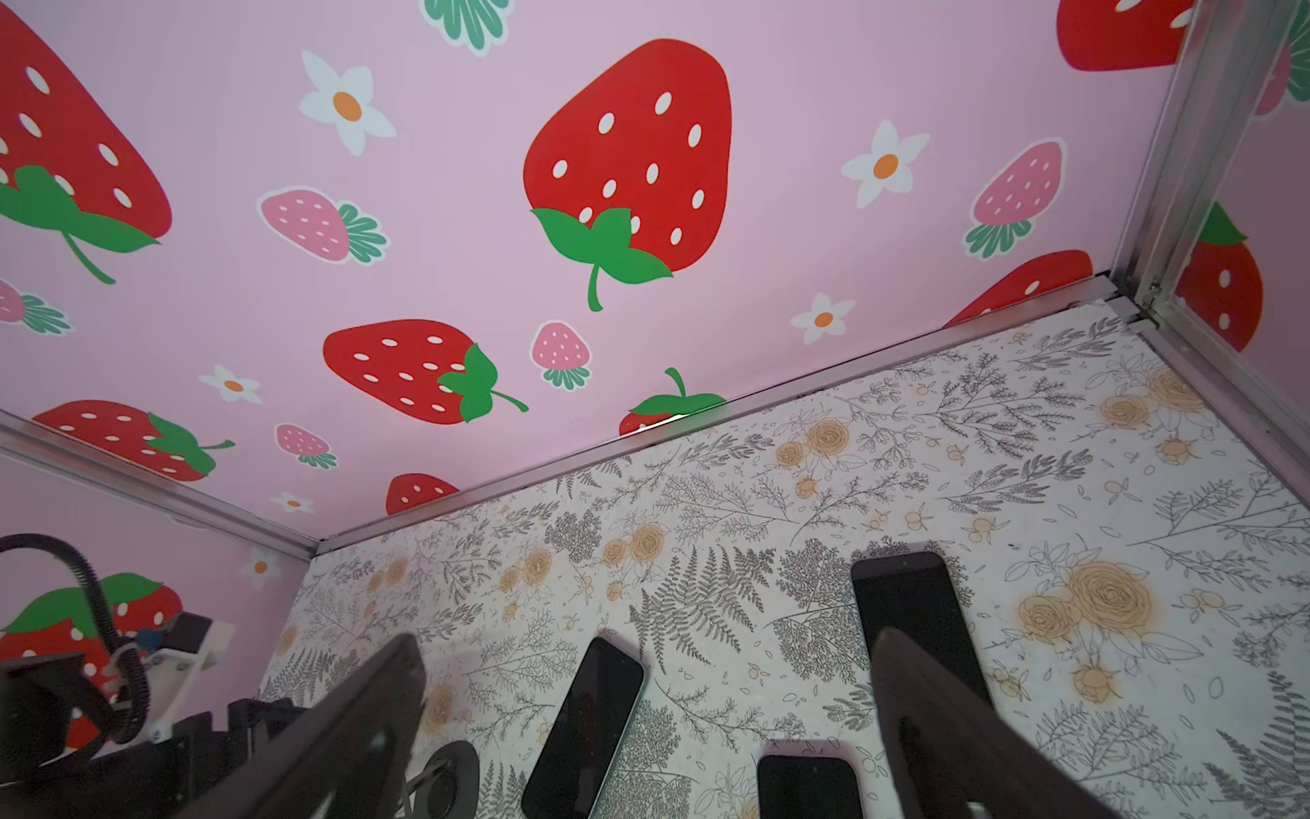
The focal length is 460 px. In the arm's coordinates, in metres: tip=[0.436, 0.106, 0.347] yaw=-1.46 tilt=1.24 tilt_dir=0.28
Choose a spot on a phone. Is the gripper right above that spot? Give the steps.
Phone: pixel (561, 792)
Going straight down, the gripper lands at: (866, 795)
Error right in the image ~ -0.251 m
Error up in the image ~ 0.009 m
Image right, in the arm's axes = (cos(yaw), sin(yaw)) = (cos(-1.46), sin(-1.46)) = (0.111, -0.994)
Image up, in the arm's axes = (-sin(yaw), cos(yaw)) = (0.994, 0.111)
Move = error right * image right + error up * image up = -0.251 * (0.111, -0.994) + 0.009 * (0.994, 0.111) = (-0.019, 0.250) m
New position = tip + move = (0.436, 0.106) + (-0.019, 0.250) = (0.417, 0.356) m
Length of the move = sqrt((-0.019)**2 + 0.250**2) = 0.251 m
Lined up (within 0.02 m)? 0.251 >= 0.02, so no
